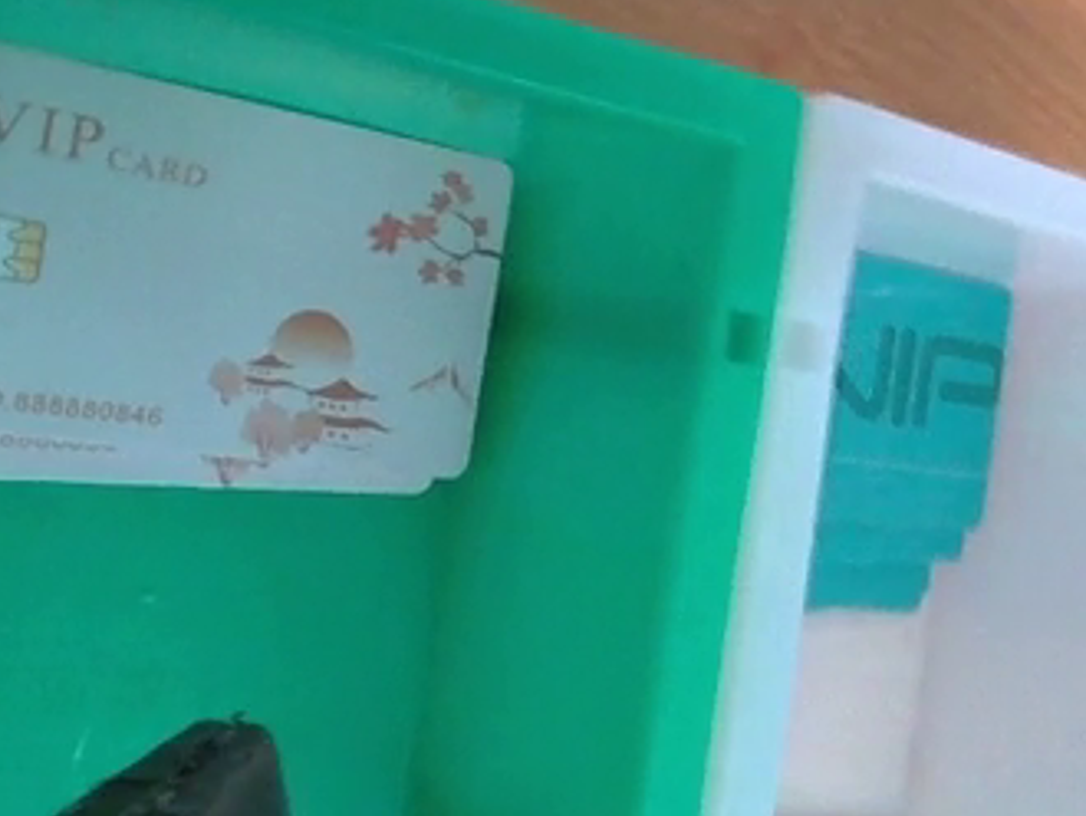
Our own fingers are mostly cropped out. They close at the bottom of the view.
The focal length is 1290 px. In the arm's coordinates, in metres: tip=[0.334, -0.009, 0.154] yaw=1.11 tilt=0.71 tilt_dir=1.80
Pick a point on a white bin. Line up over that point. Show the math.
White bin: at (913, 801)
Spot straight below the gripper: (232, 522)
Error right in the picture ≈ 0.149 m
Error up in the picture ≈ -0.076 m
Picture right, in the arm's axes = (cos(yaw), sin(yaw)) = (cos(1.11), sin(1.11)) = (0.445, 0.896)
Picture up, in the arm's axes = (-sin(yaw), cos(yaw)) = (-0.896, 0.445)
Move = error right × picture right + error up × picture up = 0.149 × (0.445, 0.896) + (-0.076) × (-0.896, 0.445) = (0.134, 0.100) m
Goal = tip + move = (0.334, -0.009) + (0.134, 0.100) = (0.468, 0.091) m
Distance to move = √(0.134² + 0.100²) = 0.167 m
Lined up already (within 0.02 m)? 0.167 ≥ 0.02, so no
